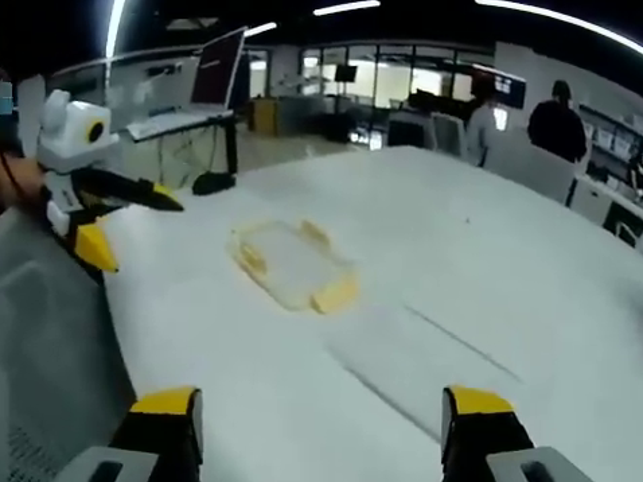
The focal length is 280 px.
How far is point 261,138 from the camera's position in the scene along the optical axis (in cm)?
466.5

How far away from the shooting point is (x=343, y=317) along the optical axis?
294 mm

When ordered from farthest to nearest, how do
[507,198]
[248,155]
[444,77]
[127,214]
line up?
[444,77]
[248,155]
[507,198]
[127,214]

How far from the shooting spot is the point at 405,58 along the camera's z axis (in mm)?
4290

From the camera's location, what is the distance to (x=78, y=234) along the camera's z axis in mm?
177

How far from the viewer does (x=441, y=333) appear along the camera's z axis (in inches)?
10.94

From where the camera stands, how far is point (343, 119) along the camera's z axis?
16.097 ft

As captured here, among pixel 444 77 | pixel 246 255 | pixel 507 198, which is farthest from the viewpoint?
pixel 444 77

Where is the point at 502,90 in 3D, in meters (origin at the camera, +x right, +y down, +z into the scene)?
(2.134, -1.812, 2.546)

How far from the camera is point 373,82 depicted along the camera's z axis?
4722 millimetres

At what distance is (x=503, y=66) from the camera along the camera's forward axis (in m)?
3.283

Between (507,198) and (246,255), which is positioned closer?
(246,255)

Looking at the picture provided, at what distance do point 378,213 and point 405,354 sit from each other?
317 mm

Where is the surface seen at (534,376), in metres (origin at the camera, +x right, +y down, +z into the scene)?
(0.231, 0.142, 0.218)

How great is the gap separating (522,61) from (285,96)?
4.256m

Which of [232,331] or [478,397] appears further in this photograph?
[232,331]

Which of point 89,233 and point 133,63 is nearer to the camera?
point 89,233

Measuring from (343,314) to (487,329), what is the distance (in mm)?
173

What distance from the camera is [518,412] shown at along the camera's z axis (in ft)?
0.606

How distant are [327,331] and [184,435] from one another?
0.219m

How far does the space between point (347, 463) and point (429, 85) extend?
17.625 ft

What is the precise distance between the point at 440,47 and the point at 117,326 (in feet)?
18.192

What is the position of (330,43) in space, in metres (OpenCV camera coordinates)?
(0.180, -3.935, 4.707)
